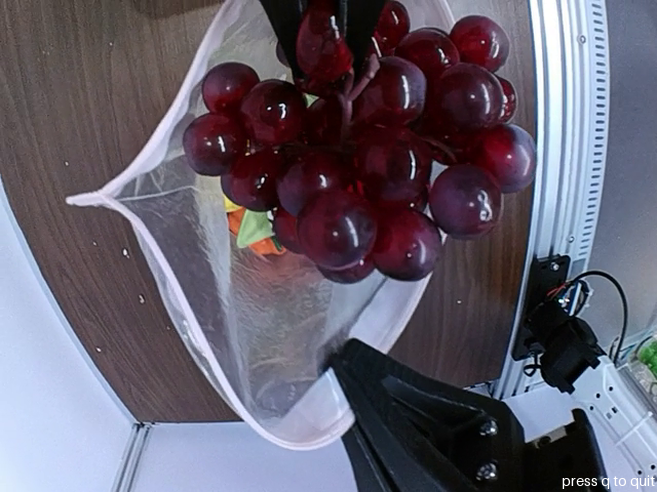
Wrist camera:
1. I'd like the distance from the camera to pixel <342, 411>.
Roughly 0.089 m from the viewpoint.
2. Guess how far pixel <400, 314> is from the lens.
Around 0.126 m.
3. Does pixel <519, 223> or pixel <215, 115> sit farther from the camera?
The farther one is pixel <519, 223>.
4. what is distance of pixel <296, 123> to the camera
Approximately 0.091 m.
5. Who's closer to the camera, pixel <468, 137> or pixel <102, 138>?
The nearer one is pixel <468, 137>.
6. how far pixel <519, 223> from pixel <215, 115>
Approximately 0.422 m.
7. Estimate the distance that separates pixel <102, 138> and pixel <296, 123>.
Best guess: 0.354 m.
